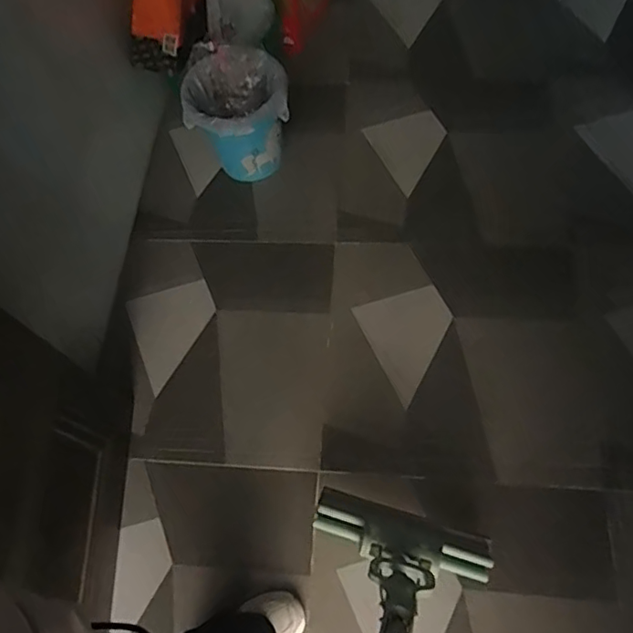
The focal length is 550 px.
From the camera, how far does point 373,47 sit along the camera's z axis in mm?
1755

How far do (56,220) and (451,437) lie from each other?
3.453 feet

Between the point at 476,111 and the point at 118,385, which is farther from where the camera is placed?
the point at 476,111

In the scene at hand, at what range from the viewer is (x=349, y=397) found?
129.2 cm

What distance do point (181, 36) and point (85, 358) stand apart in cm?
90.4

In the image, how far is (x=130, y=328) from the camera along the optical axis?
1435 mm

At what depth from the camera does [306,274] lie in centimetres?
144.2

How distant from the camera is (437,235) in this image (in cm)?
144.8

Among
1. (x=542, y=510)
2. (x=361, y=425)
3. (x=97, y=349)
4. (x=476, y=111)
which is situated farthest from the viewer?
(x=476, y=111)

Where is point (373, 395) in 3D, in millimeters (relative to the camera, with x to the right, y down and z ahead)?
(134, 186, 1284)

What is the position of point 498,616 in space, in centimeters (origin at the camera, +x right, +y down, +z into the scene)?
(35.5, 58.4, 106.3)

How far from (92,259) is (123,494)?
1.927ft

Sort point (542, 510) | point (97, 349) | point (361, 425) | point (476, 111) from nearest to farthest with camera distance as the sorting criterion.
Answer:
point (542, 510), point (361, 425), point (97, 349), point (476, 111)

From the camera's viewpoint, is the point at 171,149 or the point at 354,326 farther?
the point at 171,149

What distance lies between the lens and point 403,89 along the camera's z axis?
5.564 feet

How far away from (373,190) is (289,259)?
1.299 ft

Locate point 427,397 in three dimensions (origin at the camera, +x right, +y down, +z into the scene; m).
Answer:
(0.256, 0.186, 1.257)

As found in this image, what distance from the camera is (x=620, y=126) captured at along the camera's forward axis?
149.7 cm

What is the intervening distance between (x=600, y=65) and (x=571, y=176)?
416mm

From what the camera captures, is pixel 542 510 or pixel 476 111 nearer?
pixel 542 510

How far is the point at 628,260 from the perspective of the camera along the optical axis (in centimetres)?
136.2

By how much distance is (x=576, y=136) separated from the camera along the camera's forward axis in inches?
59.78

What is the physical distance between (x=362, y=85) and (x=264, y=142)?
0.465 meters
